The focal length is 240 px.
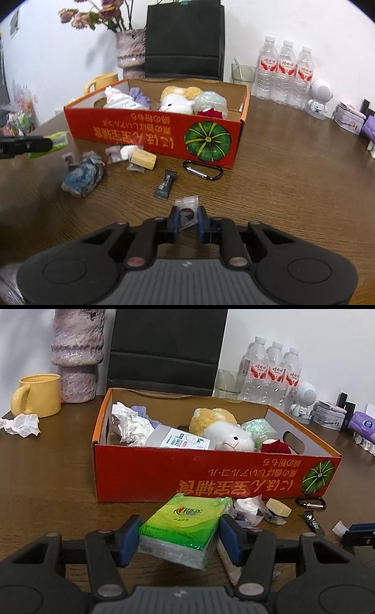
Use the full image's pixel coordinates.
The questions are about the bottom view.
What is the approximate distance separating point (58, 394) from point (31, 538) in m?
0.36

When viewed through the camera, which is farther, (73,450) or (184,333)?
(184,333)

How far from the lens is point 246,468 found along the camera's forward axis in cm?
26.5

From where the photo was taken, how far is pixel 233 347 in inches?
25.39

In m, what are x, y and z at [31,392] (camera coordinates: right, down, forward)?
(-0.306, -0.136, 0.390)

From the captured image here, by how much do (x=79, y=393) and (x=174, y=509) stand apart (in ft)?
1.57

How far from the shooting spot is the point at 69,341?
437 mm

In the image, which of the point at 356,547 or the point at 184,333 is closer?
the point at 356,547

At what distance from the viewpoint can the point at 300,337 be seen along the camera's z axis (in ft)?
2.15

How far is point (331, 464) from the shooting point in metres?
0.30

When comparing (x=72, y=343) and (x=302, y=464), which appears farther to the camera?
(x=72, y=343)

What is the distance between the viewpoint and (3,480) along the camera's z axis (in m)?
0.24

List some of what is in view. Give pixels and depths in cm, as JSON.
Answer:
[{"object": "yellow mug", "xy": [37, 394], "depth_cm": 39.8}, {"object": "green tissue pack", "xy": [185, 527], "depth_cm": 13.8}, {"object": "plush toy", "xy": [225, 435], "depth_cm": 36.4}, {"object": "black paper bag", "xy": [166, 334], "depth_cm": 49.3}, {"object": "vase", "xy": [78, 351], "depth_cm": 45.8}, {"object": "orange cardboard box", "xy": [216, 476], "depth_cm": 26.2}]

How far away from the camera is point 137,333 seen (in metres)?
0.48

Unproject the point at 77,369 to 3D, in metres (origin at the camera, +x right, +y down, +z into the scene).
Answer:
(-0.253, -0.213, 0.491)

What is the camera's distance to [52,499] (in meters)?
0.24

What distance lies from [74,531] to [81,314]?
1.497ft

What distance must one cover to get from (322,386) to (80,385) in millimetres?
797
